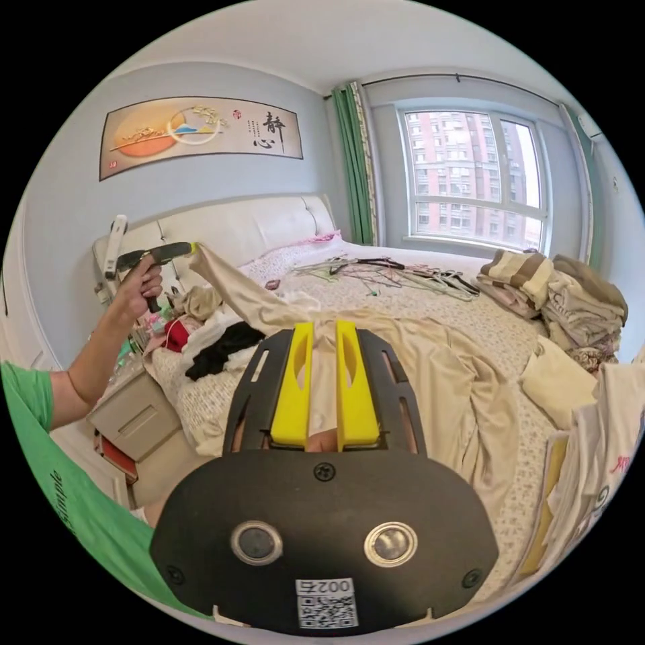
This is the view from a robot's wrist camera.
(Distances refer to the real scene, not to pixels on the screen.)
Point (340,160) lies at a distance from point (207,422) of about 3276 mm.
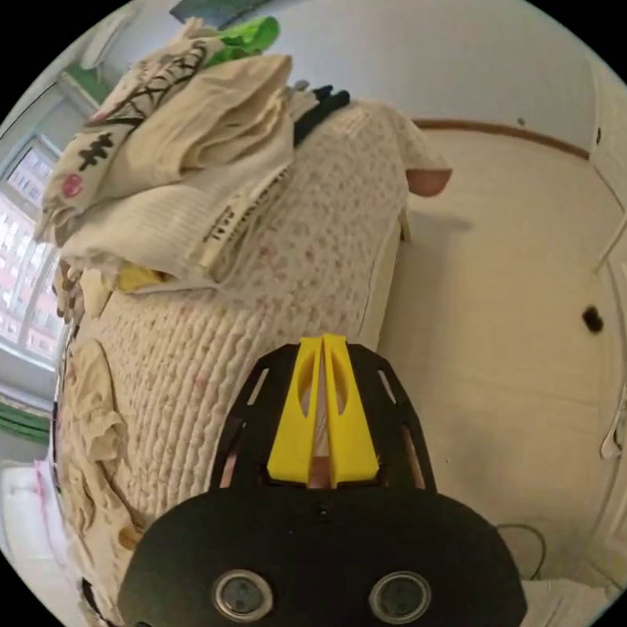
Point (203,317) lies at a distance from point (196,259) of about 58 mm.
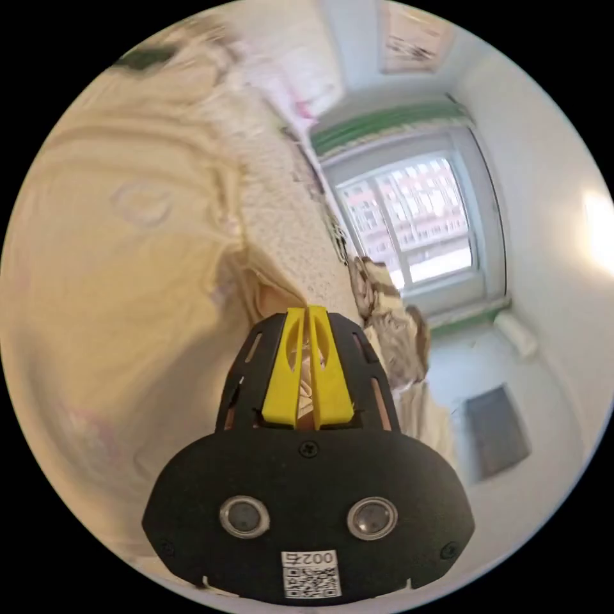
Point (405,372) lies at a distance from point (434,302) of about 2665 mm.
